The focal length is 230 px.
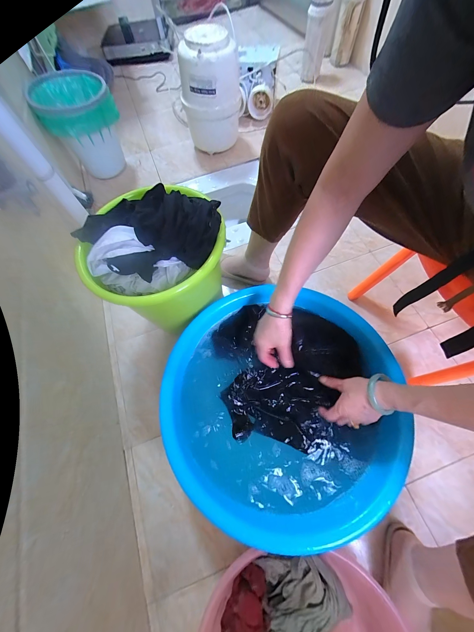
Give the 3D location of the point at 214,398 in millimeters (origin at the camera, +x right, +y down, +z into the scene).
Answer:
(-49, 183, 515)

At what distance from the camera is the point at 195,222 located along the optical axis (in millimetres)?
427

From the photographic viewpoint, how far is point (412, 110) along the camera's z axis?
0.211 m

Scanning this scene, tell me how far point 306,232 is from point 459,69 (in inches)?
7.94

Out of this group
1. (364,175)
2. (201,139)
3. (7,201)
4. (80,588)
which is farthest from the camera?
(201,139)

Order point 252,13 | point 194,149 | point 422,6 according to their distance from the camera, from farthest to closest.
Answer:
point 252,13
point 194,149
point 422,6

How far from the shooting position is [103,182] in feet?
3.368

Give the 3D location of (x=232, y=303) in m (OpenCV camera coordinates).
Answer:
(-0.010, -0.032, 0.570)

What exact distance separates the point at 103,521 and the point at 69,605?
12.1 centimetres

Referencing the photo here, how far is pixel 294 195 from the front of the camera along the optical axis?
474mm

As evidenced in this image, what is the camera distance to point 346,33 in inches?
45.07

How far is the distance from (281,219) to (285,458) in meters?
0.509

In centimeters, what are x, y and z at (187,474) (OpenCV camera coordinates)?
(-9.4, 29.9, 43.9)

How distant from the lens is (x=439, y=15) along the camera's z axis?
158 millimetres

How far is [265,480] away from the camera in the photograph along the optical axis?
453 millimetres

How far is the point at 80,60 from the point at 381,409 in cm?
174.4

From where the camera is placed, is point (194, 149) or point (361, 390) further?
point (194, 149)

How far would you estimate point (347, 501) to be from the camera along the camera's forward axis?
41.8 cm

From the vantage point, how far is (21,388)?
1.302 ft

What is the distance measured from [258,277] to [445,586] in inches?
28.31

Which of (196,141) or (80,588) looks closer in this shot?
(80,588)

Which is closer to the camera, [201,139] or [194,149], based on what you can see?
[201,139]

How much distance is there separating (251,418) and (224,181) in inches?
37.51
